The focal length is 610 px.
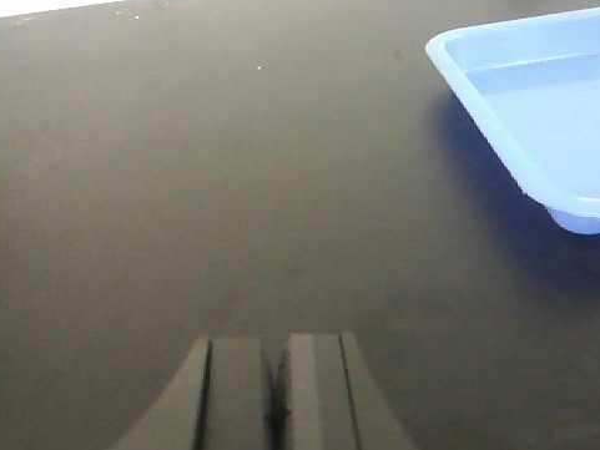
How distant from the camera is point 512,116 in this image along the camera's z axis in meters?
0.431

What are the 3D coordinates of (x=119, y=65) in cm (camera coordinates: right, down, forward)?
(-18.1, -16.0, 61.0)

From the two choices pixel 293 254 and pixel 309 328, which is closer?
pixel 309 328

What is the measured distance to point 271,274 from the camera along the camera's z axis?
330 mm

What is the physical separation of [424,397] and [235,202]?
0.602ft

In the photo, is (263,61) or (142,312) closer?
(142,312)

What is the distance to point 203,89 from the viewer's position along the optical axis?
53.9cm

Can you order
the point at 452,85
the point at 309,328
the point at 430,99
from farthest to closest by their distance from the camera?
the point at 430,99 > the point at 452,85 > the point at 309,328

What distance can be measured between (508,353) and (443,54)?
0.265 m

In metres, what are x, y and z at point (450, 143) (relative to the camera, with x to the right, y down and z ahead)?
(0.100, -0.054, 0.414)

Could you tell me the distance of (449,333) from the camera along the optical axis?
283mm

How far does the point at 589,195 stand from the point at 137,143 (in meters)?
0.314

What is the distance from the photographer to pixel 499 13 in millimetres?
599

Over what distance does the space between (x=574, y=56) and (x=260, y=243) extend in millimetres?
308

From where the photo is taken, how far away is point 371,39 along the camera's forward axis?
58.5cm

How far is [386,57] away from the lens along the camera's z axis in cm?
54.6

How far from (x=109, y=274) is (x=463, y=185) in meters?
0.215

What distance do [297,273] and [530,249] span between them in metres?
0.120

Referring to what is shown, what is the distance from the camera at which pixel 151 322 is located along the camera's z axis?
310 millimetres

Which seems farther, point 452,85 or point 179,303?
point 452,85

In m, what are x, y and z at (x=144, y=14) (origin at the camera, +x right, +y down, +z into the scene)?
(-0.187, -0.253, 0.730)

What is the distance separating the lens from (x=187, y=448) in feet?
0.262

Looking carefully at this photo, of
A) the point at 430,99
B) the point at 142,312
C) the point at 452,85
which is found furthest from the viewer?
the point at 430,99
